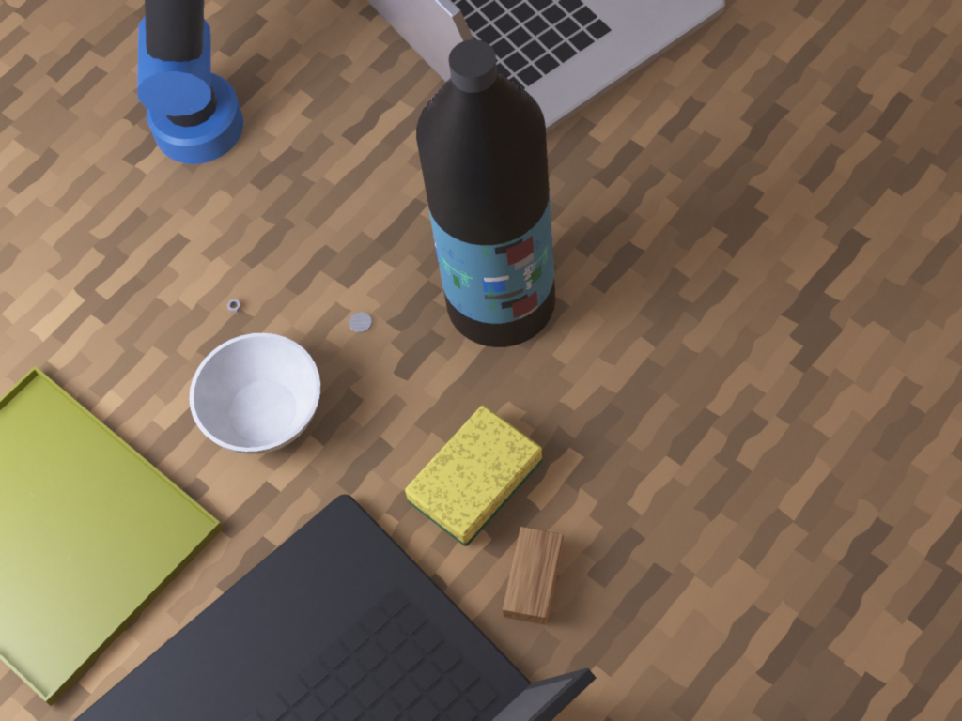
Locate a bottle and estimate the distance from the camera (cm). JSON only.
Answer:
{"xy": [488, 200], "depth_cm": 110.6}

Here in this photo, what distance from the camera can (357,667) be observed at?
46.09 inches

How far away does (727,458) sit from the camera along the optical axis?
1239 mm

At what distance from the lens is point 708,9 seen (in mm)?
1419

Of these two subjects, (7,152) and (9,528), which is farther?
(7,152)

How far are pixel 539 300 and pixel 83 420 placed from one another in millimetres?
370

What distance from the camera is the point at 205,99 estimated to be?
4.348 ft

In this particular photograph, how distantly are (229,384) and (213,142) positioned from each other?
221 mm

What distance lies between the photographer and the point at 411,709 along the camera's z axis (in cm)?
115.5

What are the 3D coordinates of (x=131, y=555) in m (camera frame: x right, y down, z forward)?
(-0.262, 0.146, 1.233)

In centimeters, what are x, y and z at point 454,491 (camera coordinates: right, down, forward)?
(-2.0, 9.7, 121.6)

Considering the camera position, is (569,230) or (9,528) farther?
(569,230)

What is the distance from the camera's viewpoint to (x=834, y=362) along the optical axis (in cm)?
126.9

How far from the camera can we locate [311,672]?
46.11 inches

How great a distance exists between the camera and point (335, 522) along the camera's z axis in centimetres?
122.4

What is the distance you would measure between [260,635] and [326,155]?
0.426m

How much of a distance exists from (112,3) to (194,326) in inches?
13.84

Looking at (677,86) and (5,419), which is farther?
(677,86)

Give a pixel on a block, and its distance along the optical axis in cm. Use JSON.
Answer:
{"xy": [533, 575], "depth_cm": 118.8}
